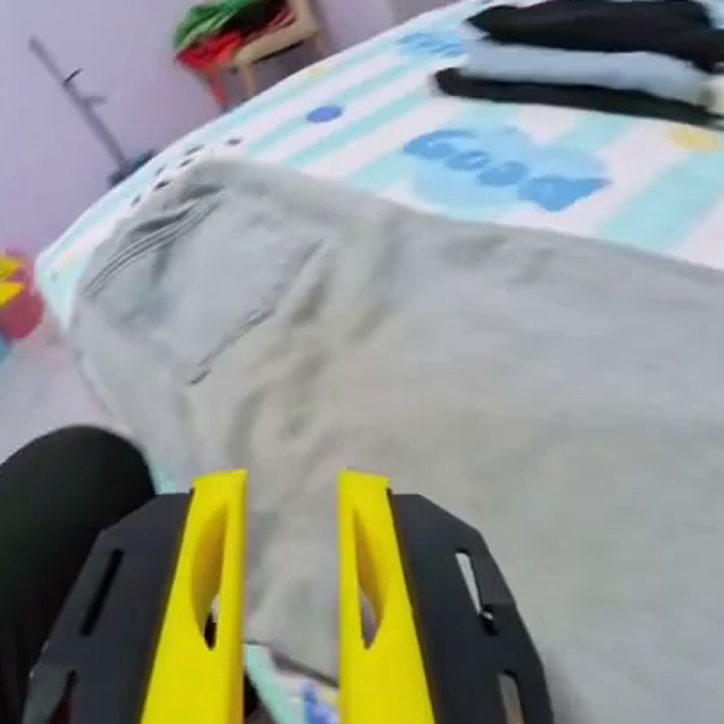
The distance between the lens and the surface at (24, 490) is twenty-nine centimetres.
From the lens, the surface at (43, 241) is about one hundred ninety centimetres away.
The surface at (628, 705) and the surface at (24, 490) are thirty-seven centimetres apart.
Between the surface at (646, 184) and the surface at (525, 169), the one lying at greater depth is the surface at (525, 169).
